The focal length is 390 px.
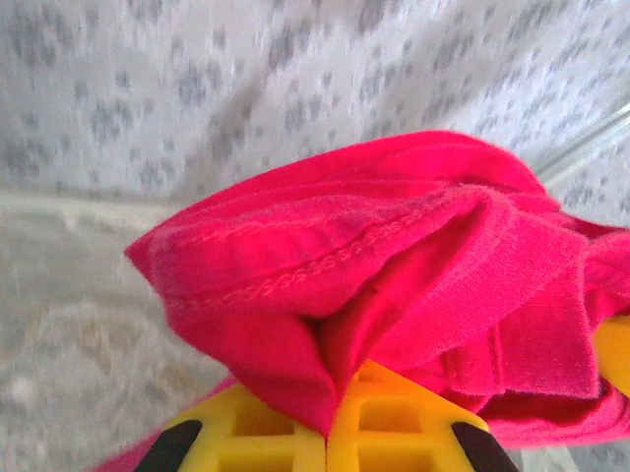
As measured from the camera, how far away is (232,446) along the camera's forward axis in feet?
0.190

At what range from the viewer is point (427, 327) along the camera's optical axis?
8.6cm

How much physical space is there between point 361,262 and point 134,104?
341 mm

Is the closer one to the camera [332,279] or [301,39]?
[332,279]

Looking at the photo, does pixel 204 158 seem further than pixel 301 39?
Yes

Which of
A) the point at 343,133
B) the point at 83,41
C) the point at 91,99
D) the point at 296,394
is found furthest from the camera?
the point at 343,133

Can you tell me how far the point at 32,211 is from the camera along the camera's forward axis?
0.361 meters

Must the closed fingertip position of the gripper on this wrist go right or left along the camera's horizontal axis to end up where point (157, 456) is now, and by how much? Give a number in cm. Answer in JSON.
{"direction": "left", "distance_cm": 2.4}

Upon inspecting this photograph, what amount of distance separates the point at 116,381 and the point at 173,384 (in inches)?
1.91

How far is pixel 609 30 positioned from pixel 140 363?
63.9cm

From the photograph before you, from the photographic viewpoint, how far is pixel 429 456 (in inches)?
2.24

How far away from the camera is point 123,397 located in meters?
0.323

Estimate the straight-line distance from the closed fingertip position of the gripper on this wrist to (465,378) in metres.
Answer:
0.038

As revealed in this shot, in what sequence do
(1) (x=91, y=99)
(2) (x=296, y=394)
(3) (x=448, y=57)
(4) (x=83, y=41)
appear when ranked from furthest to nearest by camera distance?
(3) (x=448, y=57) > (1) (x=91, y=99) > (4) (x=83, y=41) > (2) (x=296, y=394)

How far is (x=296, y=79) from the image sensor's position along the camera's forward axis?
374 millimetres

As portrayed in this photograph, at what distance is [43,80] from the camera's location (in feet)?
0.965

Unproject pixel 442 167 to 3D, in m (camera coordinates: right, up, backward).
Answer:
(0.036, 0.020, -0.112)

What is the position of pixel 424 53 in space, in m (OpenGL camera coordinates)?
(0.109, 0.191, -0.399)

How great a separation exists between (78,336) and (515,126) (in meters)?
0.622

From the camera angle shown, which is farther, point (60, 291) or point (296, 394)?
point (60, 291)

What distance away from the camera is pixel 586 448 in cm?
68.0

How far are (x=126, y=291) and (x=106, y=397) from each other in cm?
9.8

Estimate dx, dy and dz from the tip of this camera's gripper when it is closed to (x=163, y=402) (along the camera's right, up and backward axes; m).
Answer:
(-0.139, -0.112, -0.246)

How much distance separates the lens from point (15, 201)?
14.11 inches

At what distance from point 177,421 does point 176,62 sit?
32.3cm

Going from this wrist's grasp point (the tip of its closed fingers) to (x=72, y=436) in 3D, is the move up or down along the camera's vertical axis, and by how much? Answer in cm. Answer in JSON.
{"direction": "down", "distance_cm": 11.7}

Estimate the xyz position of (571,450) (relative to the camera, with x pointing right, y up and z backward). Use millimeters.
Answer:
(458, -390, -695)
